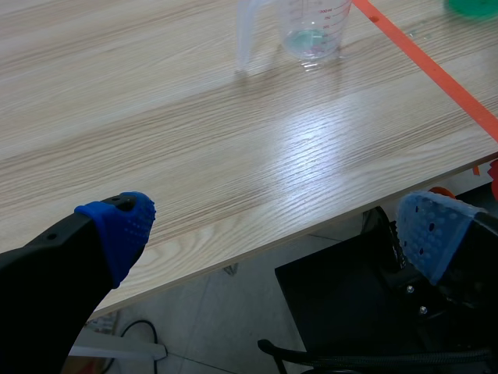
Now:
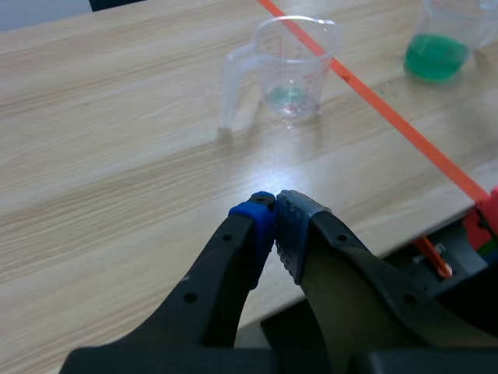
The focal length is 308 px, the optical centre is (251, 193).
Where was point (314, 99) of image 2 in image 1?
[336, 40]
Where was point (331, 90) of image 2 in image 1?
[357, 32]
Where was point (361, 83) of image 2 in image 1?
[390, 23]
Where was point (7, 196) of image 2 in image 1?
[40, 133]
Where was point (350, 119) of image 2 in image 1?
[373, 62]
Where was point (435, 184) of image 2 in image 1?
[459, 129]
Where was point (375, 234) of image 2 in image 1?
[385, 176]
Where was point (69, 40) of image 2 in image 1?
out of view
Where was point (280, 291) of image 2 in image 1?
[282, 225]
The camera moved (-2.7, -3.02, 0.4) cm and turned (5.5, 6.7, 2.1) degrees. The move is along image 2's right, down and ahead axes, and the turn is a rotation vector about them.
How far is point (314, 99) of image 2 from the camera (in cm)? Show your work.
Same point in image 1: (336, 40)
Lens distortion: small
With the camera's turn undone = (336, 40) rotated by (-5.5, -6.7, -2.1) degrees = (291, 76)
Disparity in x = 291 - 314 = -23 px
Pixels from centre = 291 - 251 = 40 px
Depth = (focal length * move right - pixels from centre * move ahead) / disparity = (308 * (-2.7) - 40 * 0.4) / (-23) = (-831.6 - 16) / (-23) = -847.6 / (-23) = 36.9 cm
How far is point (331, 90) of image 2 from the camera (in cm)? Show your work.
Same point in image 1: (357, 32)
Lens distortion: small
With the camera's turn undone = (357, 32) rotated by (-5.5, -6.7, -2.1) degrees = (310, 69)
Disparity in x = 310 - 331 = -21 px
Pixels from centre = 310 - 251 = 59 px
Depth = (focal length * move right - pixels from centre * move ahead) / disparity = (308 * (-2.7) - 59 * 0.4) / (-21) = (-831.6 - 23.6) / (-21) = -855.2 / (-21) = 40.7 cm
